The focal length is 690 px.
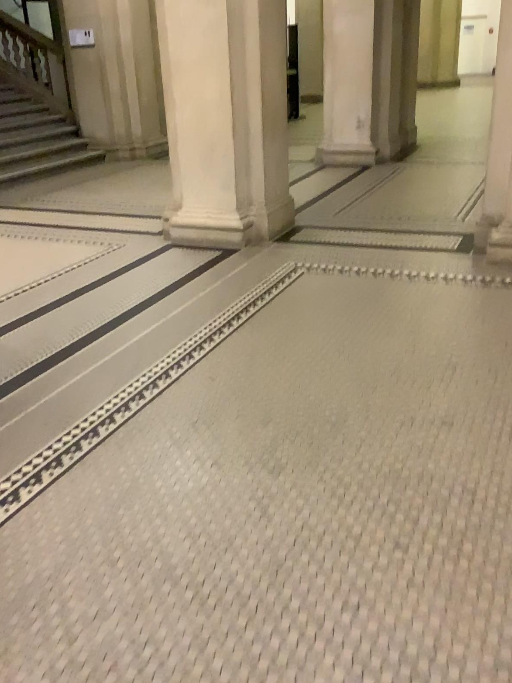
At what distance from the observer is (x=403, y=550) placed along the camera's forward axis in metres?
2.23

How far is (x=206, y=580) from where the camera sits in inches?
84.4

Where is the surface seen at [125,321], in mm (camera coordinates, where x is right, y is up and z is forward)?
(-808, 123, 4273)

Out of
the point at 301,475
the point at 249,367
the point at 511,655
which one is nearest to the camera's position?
the point at 511,655

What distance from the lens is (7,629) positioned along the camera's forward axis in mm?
1985

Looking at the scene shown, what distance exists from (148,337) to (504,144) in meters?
2.81

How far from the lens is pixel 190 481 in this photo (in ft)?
8.75

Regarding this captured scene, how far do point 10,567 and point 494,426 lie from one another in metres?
1.98

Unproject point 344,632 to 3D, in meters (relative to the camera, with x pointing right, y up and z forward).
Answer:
(0.25, -0.82, 1.93)

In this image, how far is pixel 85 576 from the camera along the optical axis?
2.18 metres

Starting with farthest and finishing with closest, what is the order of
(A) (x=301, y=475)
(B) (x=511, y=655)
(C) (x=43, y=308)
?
(C) (x=43, y=308) → (A) (x=301, y=475) → (B) (x=511, y=655)

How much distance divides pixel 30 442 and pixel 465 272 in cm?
319

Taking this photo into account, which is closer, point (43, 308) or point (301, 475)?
point (301, 475)

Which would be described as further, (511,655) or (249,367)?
(249,367)

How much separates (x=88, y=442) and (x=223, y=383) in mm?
770

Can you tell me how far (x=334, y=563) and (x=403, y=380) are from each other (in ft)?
4.50

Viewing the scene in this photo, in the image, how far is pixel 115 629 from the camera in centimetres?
197

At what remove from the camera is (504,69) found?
467cm

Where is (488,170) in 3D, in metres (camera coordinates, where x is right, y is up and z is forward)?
(1.65, 1.21, 4.99)

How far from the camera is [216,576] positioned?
216cm

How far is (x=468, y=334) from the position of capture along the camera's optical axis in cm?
386

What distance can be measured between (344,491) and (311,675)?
2.76 ft
